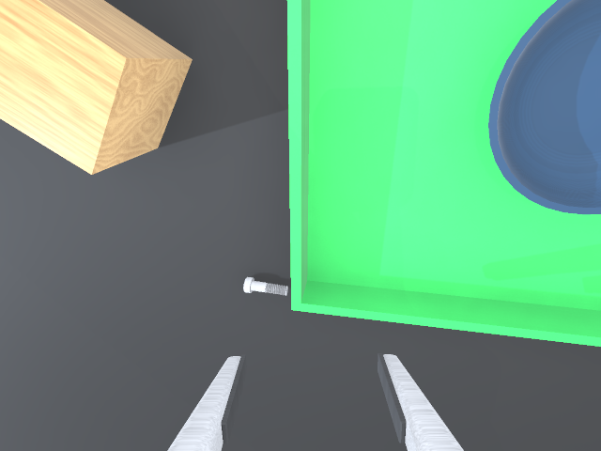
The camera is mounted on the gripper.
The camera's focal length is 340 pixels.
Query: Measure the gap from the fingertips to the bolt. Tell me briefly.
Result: approx 61 millimetres
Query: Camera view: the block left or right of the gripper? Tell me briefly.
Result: Left, as far as I can tell.
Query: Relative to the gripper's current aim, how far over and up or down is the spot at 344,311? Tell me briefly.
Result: Correction is 17 millimetres right and 10 millimetres up.
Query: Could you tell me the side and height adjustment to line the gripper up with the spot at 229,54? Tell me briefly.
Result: Translate 38 millimetres left and 134 millimetres up.
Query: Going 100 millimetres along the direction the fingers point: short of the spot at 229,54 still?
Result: No
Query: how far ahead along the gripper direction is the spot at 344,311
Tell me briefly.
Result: 28 millimetres ahead.
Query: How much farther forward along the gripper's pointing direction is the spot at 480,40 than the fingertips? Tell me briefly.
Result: About 18 millimetres along the axis.
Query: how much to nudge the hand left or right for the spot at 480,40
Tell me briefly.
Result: 66 millimetres right, approximately.
